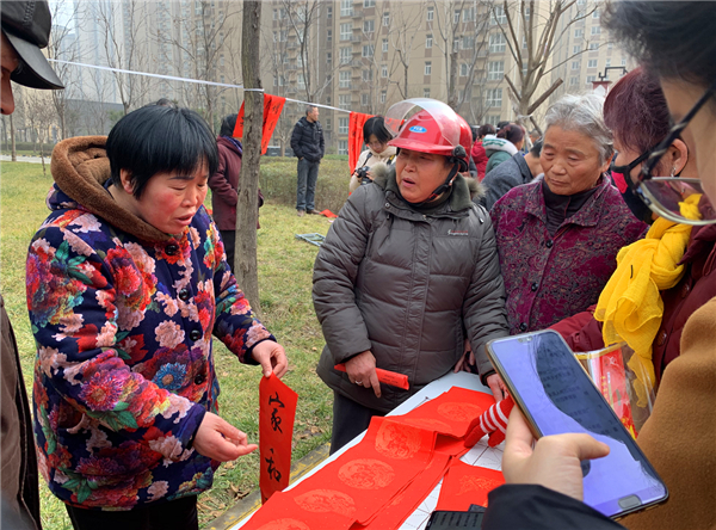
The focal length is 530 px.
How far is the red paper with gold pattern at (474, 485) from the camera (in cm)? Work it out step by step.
Edges: (442, 483), (504, 483)
Physical size: about 17.1 cm
Apparent size = 504 - 442 = 62 px
Distance from the camera = focal length * physical size / apparent size = 530 * 17.1 / 62 = 146.2 cm
